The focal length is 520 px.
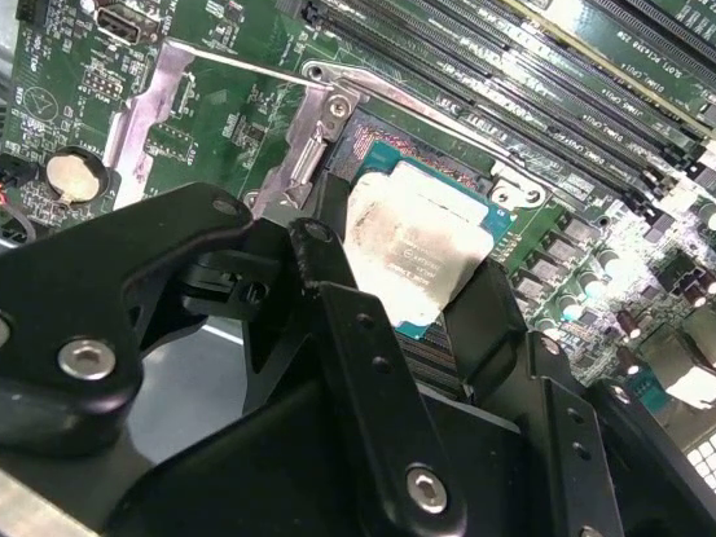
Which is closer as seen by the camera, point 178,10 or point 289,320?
point 289,320

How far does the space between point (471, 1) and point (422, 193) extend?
0.073 metres

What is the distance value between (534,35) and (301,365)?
139 mm

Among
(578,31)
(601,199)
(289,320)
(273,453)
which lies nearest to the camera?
(273,453)

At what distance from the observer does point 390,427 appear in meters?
0.070

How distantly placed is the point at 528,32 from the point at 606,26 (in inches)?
1.01

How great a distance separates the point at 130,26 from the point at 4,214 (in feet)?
0.350

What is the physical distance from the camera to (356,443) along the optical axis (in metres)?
0.068

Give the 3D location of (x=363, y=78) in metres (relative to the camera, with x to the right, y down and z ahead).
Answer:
(0.002, -0.066, 0.178)

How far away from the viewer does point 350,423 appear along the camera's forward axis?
0.071m

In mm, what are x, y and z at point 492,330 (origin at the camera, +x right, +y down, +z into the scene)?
(36, 17, 138)

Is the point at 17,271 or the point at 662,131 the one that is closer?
the point at 17,271

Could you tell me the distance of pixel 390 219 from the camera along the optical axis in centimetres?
14.4

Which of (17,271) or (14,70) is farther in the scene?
(14,70)

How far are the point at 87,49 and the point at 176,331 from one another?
0.436 feet

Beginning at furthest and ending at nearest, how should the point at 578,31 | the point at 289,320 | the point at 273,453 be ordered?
the point at 578,31 → the point at 289,320 → the point at 273,453

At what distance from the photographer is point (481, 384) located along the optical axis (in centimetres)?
13.2

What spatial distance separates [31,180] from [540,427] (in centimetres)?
20.8

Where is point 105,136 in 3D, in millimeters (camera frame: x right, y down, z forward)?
(-96, -50, 197)

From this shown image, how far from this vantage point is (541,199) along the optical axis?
0.653 feet

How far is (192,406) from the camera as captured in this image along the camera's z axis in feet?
0.657

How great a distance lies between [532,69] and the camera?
17.3 centimetres

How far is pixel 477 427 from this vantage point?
0.090m
